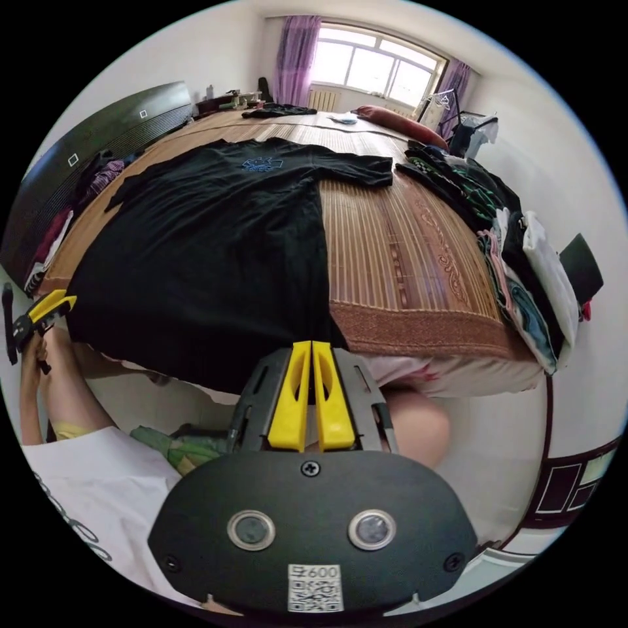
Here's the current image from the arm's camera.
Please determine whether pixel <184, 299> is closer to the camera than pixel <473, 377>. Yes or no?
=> yes
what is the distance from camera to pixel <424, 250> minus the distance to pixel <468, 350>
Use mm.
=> 74 mm
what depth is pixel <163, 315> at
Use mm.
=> 250 mm
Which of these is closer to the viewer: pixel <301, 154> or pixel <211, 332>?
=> pixel <211, 332>
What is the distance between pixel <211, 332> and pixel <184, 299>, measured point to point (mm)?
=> 80 mm
